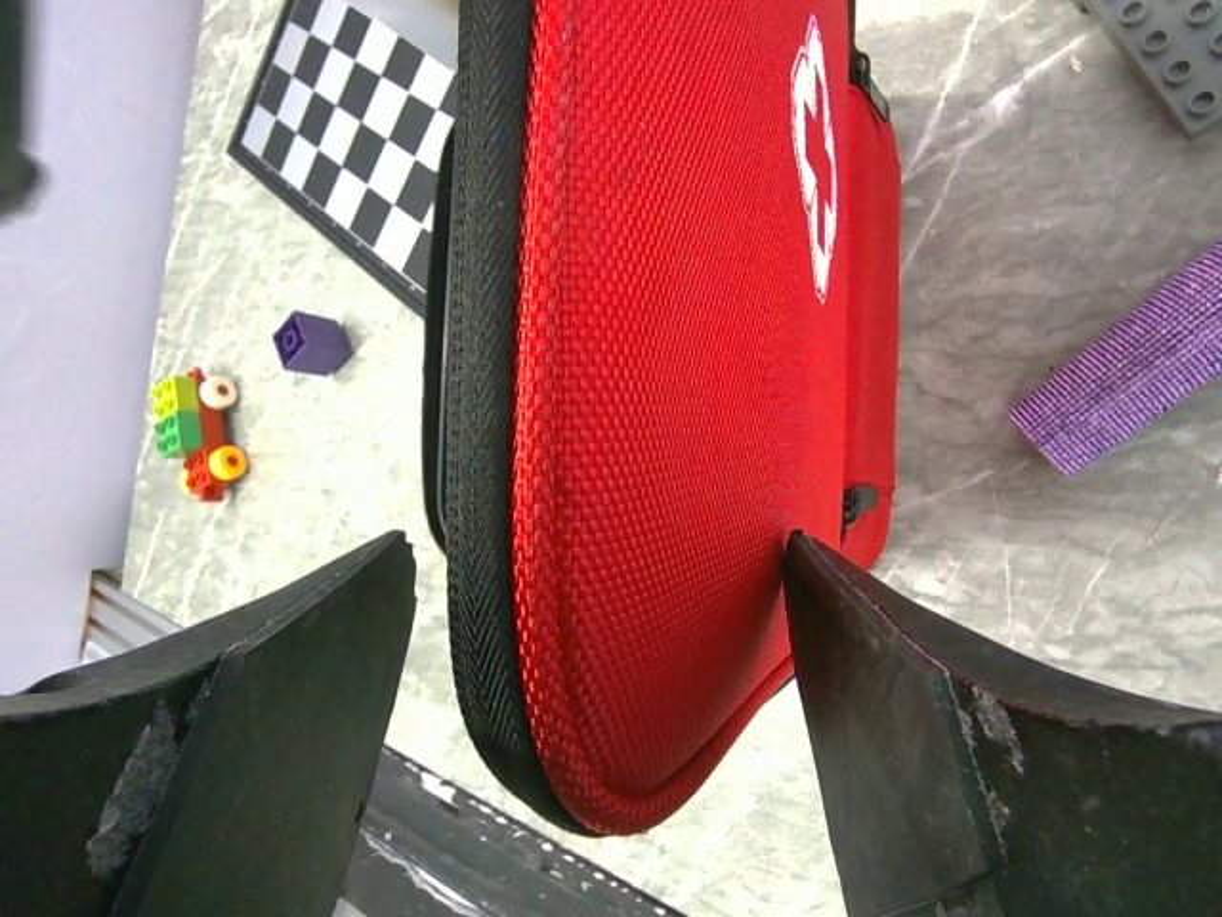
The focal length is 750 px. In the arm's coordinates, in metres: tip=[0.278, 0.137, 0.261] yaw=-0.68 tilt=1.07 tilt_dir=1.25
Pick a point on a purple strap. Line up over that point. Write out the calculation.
Purple strap: pixel (1127, 383)
Going straight down, the gripper lands at: (906, 533)
Error right in the image ≈ 0.091 m
Error up in the image ≈ 0.057 m
Image right, in the arm's axes = (cos(yaw), sin(yaw)) = (cos(-0.68), sin(-0.68)) = (0.778, -0.629)
Image up, in the arm's axes = (-sin(yaw), cos(yaw)) = (0.629, 0.778)
Move = error right × image right + error up × image up = 0.091 × (0.778, -0.629) + 0.057 × (0.629, 0.778) = (0.107, -0.013) m
New position = tip + move = (0.278, 0.137) + (0.107, -0.013) = (0.385, 0.124) m
Length of the move = √(0.107² + (-0.013)²) = 0.108 m
Lined up already (within 0.02 m)? 0.108 ≥ 0.02, so no
